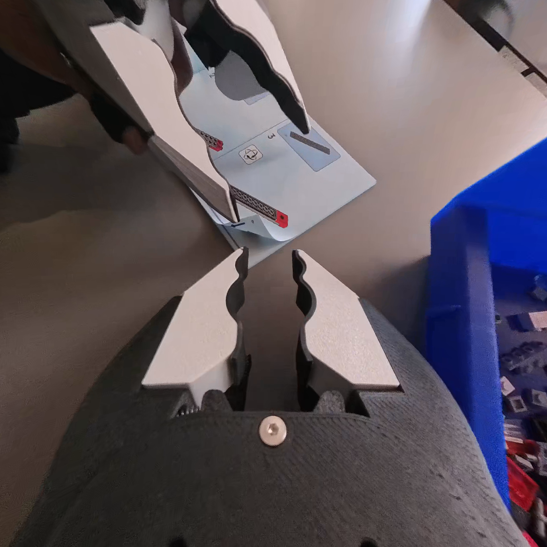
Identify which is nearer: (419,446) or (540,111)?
(419,446)

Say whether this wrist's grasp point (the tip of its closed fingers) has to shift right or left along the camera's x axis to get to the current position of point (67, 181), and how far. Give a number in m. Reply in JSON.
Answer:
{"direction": "left", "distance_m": 0.171}

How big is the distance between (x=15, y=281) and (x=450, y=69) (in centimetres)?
41.8

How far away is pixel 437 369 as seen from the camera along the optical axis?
11.5 cm

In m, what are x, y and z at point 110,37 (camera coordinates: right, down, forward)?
(-0.070, -0.101, 0.098)

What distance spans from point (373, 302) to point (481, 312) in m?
0.060

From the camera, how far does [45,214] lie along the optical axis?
0.183m

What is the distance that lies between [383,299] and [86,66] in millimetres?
197

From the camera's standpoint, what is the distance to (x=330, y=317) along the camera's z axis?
0.086 metres

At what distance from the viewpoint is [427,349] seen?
0.125 m

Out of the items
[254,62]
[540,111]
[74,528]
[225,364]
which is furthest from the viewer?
[540,111]

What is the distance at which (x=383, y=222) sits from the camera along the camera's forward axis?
0.177m

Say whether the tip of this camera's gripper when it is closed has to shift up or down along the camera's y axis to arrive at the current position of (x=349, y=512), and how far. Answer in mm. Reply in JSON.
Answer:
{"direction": "down", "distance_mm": 57}

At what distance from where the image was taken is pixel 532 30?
23.9 centimetres

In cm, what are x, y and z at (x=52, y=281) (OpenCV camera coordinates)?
(-16.0, 0.6, 16.7)

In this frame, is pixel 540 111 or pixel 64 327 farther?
pixel 540 111

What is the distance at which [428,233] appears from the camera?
0.174 meters

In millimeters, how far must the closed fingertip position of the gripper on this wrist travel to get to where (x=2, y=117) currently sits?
232

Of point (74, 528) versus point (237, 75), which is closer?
point (74, 528)

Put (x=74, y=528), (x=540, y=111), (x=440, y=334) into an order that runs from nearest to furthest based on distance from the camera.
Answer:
(x=74, y=528)
(x=440, y=334)
(x=540, y=111)

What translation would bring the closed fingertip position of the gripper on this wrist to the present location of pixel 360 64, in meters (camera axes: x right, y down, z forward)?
(0.088, -0.193, 0.075)

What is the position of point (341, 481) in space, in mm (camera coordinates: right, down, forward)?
(13, 40, 44)

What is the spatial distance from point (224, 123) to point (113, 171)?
104 millimetres

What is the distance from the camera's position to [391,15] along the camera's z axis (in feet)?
0.820

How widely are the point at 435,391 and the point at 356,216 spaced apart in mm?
140

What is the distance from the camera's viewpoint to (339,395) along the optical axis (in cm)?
6.1

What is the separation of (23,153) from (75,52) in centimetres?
17.6
